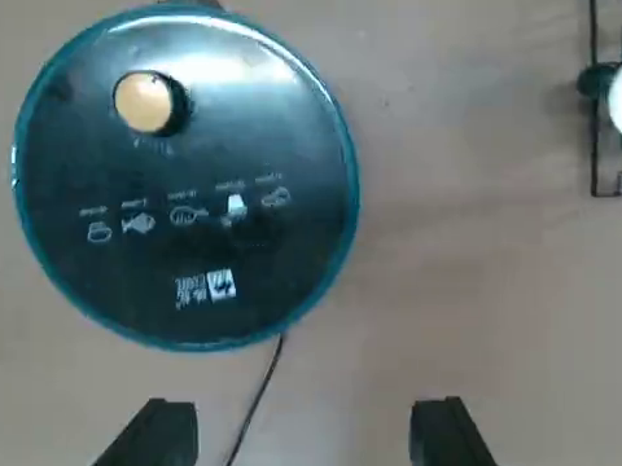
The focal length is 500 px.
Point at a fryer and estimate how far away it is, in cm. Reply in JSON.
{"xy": [188, 180], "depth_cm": 29.7}
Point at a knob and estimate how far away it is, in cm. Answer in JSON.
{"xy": [144, 102], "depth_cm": 26.8}
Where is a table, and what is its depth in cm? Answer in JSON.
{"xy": [504, 272], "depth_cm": 58.0}
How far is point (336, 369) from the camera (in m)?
0.611
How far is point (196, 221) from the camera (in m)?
0.303
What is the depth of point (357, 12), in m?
0.516
